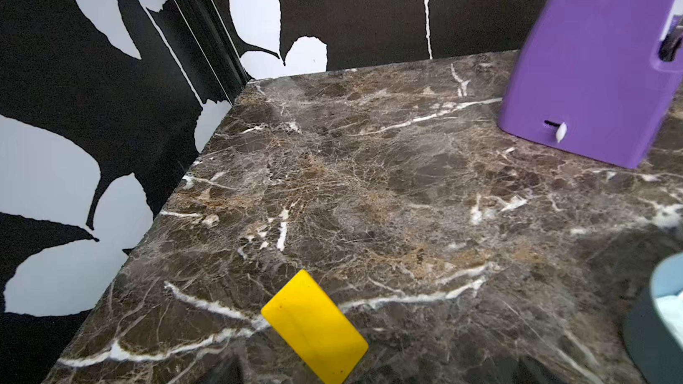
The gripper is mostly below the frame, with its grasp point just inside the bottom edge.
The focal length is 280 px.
Am I, at my fingertips, closer than 10 cm to the yellow block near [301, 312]? Yes or no? Answer: Yes.
